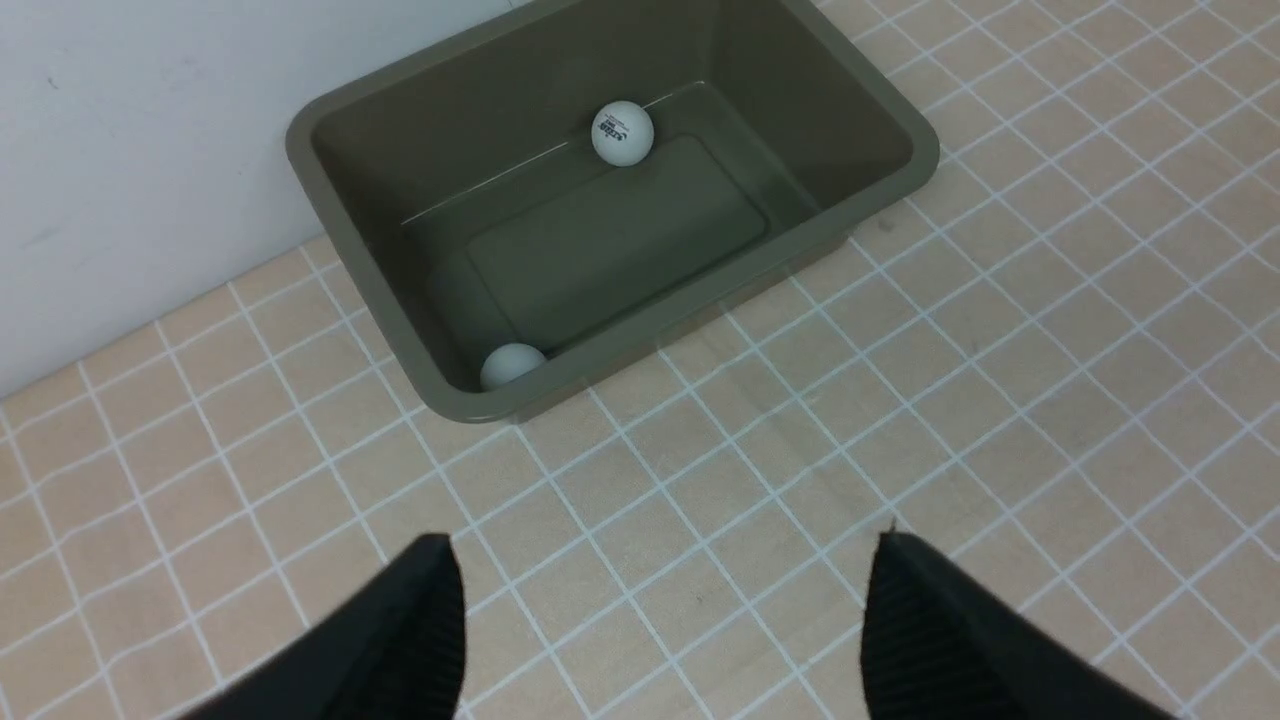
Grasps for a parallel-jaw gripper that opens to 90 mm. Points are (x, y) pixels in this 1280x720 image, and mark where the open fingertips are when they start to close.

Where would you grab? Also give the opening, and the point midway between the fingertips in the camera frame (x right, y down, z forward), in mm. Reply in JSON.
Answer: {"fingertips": [[587, 177], [658, 128]], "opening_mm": 63, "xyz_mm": [-13, -144, 593]}

